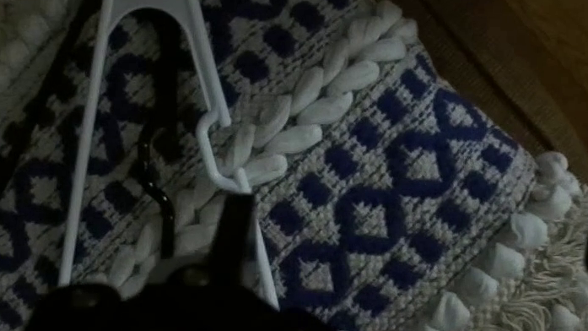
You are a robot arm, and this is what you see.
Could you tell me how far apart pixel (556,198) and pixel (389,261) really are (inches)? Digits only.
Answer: 3.7
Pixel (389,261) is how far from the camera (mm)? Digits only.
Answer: 339
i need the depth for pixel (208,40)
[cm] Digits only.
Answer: 33.1
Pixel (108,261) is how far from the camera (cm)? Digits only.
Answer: 35.8
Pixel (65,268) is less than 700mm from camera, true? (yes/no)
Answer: Yes
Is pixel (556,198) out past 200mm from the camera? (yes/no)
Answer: Yes
